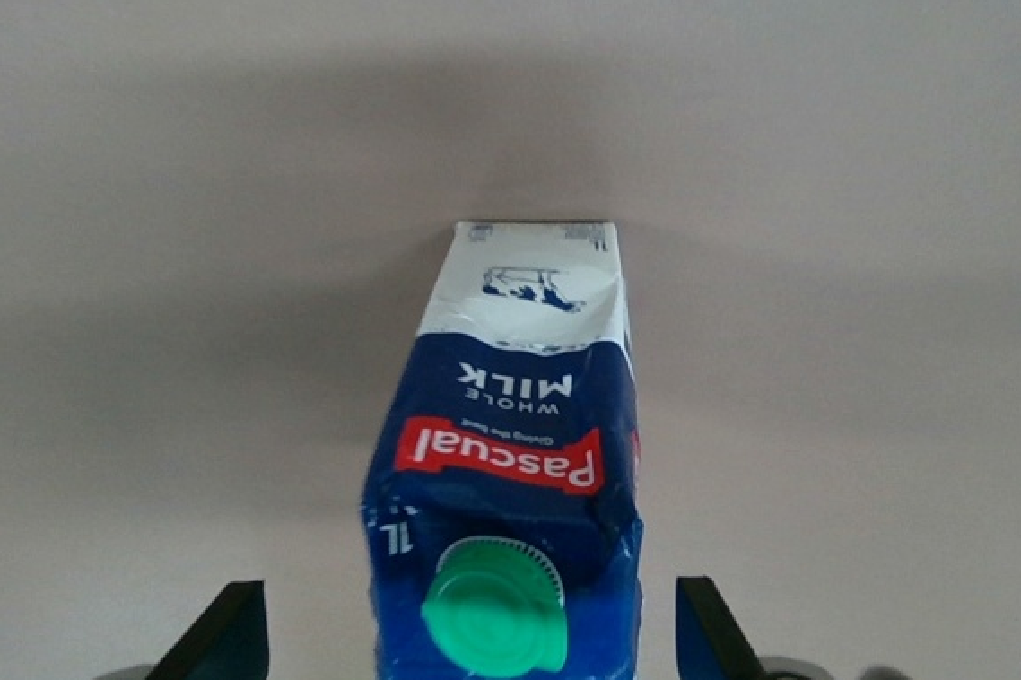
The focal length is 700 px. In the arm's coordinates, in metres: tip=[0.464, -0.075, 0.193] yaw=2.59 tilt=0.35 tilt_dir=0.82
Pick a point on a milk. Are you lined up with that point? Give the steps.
Milk: at (514, 496)
Spot straight below the gripper: (471, 589)
Offset right in the picture: about 0.009 m
Offset up in the picture: about 0.015 m
Picture right, in the arm's axes = (cos(yaw), sin(yaw)) = (cos(2.59), sin(2.59)) = (-0.852, 0.524)
Picture up, in the arm's axes = (-sin(yaw), cos(yaw)) = (-0.524, -0.852)
Move = offset right * picture right + offset up * picture up = 0.009 * (-0.852, 0.524) + 0.015 * (-0.524, -0.852) = (-0.016, -0.008) m
New position = tip + move = (0.464, -0.075) + (-0.016, -0.008) = (0.448, -0.083) m
Distance to move = sqrt((-0.016)^2 + (-0.008)^2) = 0.018 m
Lined up (within 0.02 m)? 0.018 < 0.02, so yes
